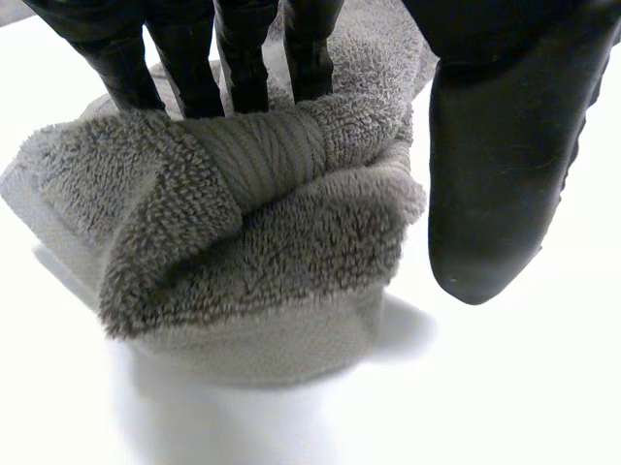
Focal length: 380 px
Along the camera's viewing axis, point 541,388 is 25 cm out.
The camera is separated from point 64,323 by 25 cm.
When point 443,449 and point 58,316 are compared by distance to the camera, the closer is point 443,449.
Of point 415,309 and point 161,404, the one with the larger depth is point 415,309.
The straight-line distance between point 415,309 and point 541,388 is 10 cm.
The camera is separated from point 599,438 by 23 cm.
